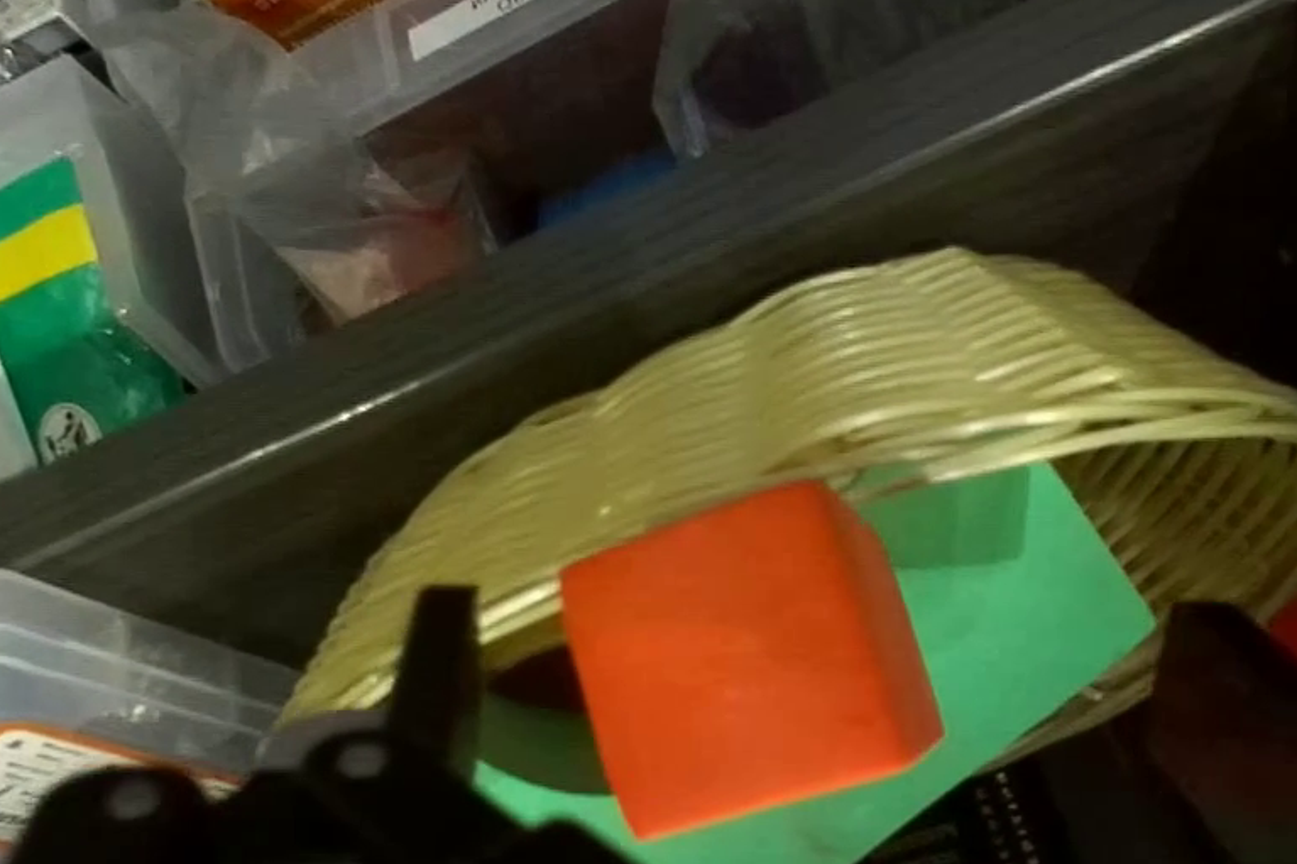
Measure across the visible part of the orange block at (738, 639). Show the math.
Real span ≈ 3.7 cm
Edge pixels: (697, 516), (792, 799)
Apparent span = sqrt((792 - 697)^2 + (799 - 516)^2) = 299 px
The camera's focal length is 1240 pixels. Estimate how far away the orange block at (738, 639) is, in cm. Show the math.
Distance = focal length * real span / apparent span = 1240 * 3.7 / 299 = 15.3 cm
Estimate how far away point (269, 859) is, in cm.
11.0
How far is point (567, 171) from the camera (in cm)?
49.5
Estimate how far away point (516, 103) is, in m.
0.447
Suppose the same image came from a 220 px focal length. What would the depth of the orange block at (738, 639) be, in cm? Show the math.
Distance = focal length * real span / apparent span = 220 * 3.7 / 299 = 2.7 cm
